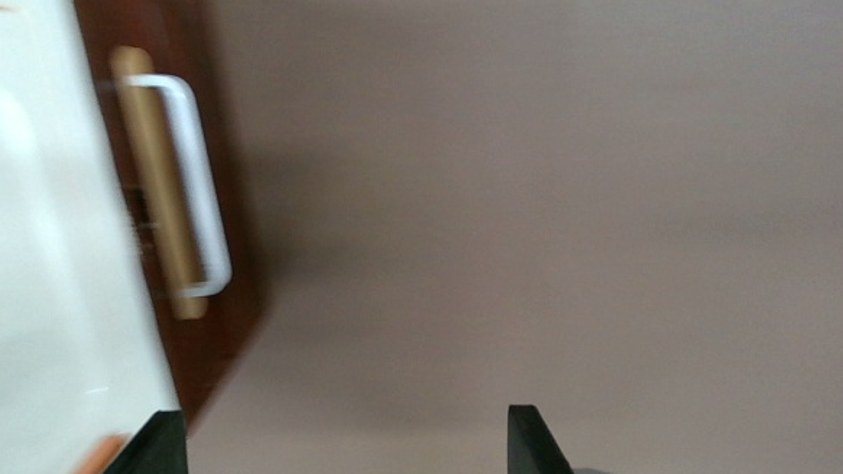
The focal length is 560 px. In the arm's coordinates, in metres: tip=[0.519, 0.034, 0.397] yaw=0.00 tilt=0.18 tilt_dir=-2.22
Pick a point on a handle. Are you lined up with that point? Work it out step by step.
Handle: at (200, 182)
Spot straight below the gripper: (413, 142)
Error right in the image ≈ -0.146 m
Error up in the image ≈ -0.002 m
Image right, in the arm's axes = (cos(yaw), sin(yaw)) = (cos(0.00), sin(0.00)) = (1.000, 0.000)
Image up, in the arm's axes = (-sin(yaw), cos(yaw)) = (0.000, 1.000)
Move = error right · image right + error up · image up = -0.146 · (1.000, 0.000) + (-0.002) · (0.000, 1.000) = (-0.146, -0.002) m
Target = tip + move = (0.519, 0.034) + (-0.146, -0.002) = (0.373, 0.032) m
Length of the move = √((-0.146)² + (-0.002)²) = 0.146 m
Lined up (within 0.02 m)? 0.146 ≥ 0.02, so no
